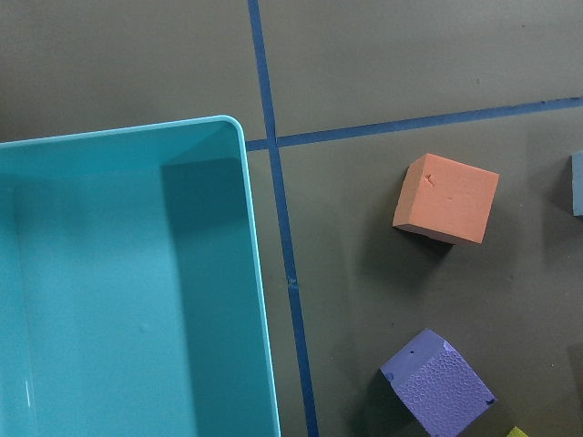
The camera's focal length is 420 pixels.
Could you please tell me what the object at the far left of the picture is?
A teal bin.

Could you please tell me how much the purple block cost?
Sorry, I can't tell its price from a photo.

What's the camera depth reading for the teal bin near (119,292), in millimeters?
396 mm

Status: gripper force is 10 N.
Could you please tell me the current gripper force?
It's 10 N.

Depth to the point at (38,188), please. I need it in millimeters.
399 mm

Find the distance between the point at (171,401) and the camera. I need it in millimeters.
392 mm

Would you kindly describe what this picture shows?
The picture shows an empty teal bin on a grey surface marked with blue lines, with an orange block, a purple block and parts of other coloured objects to its right.

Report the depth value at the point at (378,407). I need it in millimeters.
396 mm

